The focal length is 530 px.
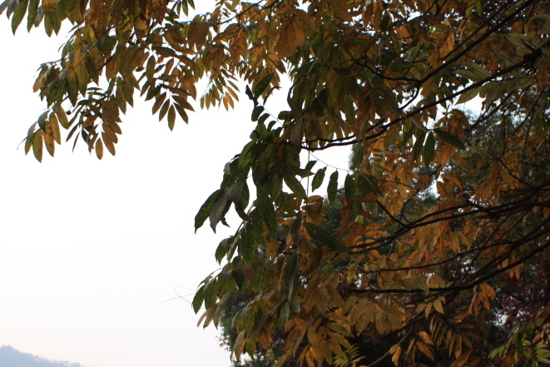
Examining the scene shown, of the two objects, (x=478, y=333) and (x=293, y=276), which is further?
(x=478, y=333)

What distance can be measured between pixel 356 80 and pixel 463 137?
1.67m

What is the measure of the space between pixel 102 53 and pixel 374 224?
59.6 inches

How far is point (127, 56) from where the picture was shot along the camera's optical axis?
2390 millimetres

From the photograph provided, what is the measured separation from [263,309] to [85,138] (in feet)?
4.46

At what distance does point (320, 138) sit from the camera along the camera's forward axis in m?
1.84

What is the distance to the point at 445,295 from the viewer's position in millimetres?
2998

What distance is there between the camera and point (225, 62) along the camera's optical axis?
3149 millimetres

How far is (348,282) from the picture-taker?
246 cm

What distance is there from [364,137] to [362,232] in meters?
0.77

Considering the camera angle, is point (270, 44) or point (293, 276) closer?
point (293, 276)

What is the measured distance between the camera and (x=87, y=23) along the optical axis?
2.36 meters

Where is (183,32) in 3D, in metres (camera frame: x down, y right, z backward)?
(-0.88, -0.53, -3.16)

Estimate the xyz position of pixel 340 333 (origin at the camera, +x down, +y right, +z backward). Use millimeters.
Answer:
(601, 264, -2113)

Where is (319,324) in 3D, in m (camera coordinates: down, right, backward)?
(0.53, 0.17, -1.99)

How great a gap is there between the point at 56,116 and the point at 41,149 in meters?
0.17

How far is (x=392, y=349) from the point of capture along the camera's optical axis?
3.17m

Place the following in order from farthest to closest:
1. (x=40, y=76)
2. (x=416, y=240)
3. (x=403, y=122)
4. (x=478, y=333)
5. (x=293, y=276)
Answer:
(x=478, y=333) > (x=416, y=240) > (x=40, y=76) > (x=403, y=122) > (x=293, y=276)

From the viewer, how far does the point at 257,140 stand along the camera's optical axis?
66.2 inches

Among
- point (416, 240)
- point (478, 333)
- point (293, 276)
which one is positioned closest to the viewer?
point (293, 276)

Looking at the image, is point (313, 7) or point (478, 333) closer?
point (313, 7)

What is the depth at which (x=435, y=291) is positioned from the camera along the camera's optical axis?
2.68 metres

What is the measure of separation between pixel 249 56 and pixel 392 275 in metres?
1.66
